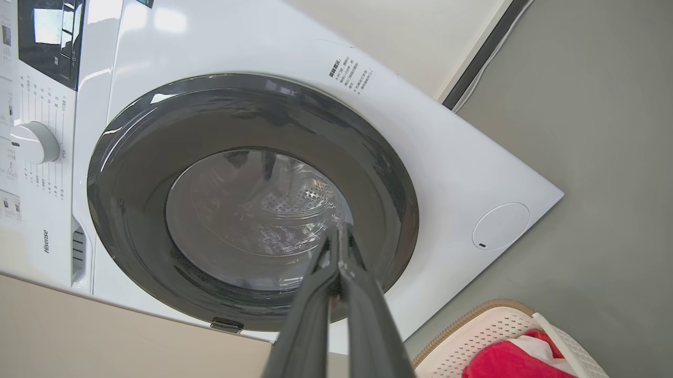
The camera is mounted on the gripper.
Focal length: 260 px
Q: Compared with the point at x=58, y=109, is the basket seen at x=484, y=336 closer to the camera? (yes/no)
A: no
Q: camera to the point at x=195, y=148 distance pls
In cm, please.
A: 30.5 cm
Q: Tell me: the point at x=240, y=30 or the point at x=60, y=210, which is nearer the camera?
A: the point at x=240, y=30
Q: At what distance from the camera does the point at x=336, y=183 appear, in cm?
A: 33.6 cm
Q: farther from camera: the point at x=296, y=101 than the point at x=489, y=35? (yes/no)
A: no
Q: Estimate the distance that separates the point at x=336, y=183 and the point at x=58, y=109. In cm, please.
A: 33.2 cm
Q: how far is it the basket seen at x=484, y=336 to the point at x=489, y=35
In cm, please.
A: 64.7 cm
